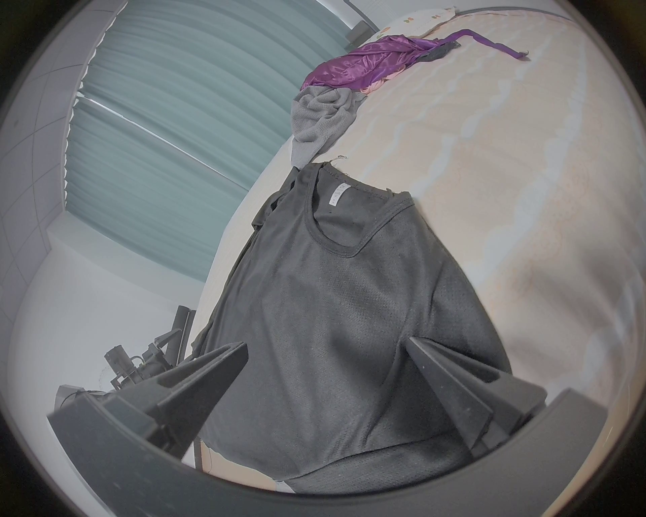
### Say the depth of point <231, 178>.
56.8 in

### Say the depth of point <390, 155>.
6.5 in

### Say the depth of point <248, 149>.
51.0 in

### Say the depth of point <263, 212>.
13.3 in

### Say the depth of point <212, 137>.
45.1 in

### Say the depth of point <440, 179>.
4.3 in

